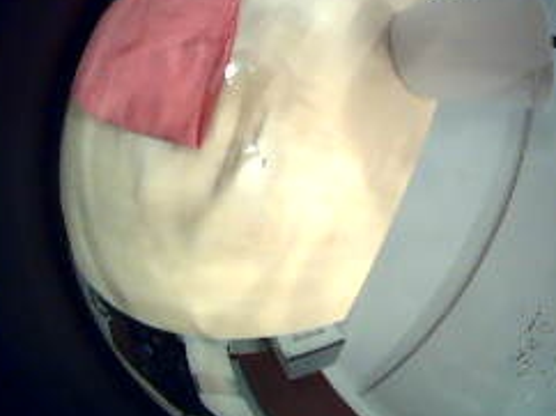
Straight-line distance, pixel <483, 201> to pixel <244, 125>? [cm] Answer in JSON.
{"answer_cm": 75.2}

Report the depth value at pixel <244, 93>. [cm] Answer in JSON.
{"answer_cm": 16.3}

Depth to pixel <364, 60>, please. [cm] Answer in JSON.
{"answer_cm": 15.1}

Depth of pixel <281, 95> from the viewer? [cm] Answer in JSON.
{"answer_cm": 16.8}

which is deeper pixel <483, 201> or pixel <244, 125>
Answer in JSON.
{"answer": "pixel <483, 201>"}

